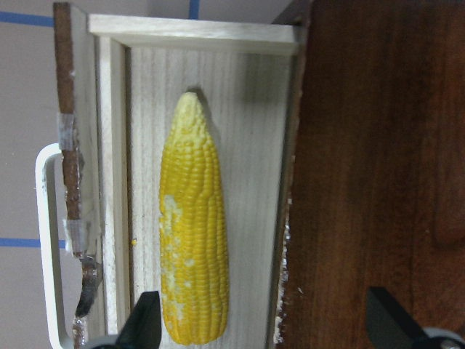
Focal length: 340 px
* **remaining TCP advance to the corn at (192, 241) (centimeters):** 7.2
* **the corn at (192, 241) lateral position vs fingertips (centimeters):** left: 4.2
